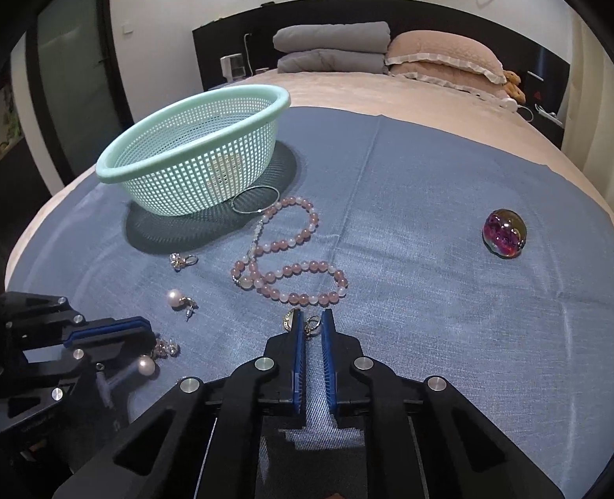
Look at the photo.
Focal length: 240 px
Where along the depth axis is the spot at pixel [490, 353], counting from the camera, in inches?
4.0 in, roughly.
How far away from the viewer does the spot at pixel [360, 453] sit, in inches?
The spot at pixel [360, 453] sits about 3.1 in away.
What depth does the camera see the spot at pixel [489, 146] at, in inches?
Roughly 11.3 in from the viewpoint.
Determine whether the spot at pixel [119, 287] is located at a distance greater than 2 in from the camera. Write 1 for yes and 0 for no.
1
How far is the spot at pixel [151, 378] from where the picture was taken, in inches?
Somewhere near 4.1 in.
